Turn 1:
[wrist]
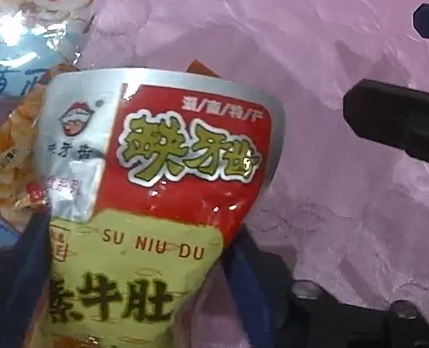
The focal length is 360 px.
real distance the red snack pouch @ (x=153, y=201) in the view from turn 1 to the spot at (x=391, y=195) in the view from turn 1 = 5 inches.
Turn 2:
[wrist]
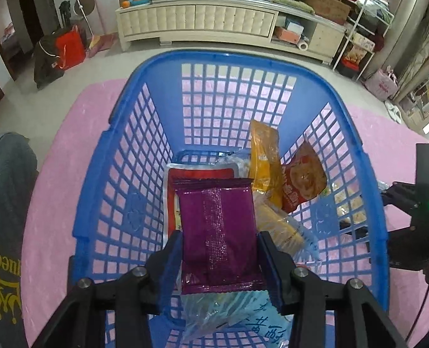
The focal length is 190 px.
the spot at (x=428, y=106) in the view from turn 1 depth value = 3 inches.
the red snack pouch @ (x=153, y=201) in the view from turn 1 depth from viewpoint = 4 inches.
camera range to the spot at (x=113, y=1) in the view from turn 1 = 6 inches.
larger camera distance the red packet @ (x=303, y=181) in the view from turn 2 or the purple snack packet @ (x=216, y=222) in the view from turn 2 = The red packet.
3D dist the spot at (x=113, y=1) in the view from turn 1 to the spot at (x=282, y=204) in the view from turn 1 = 5 inches.
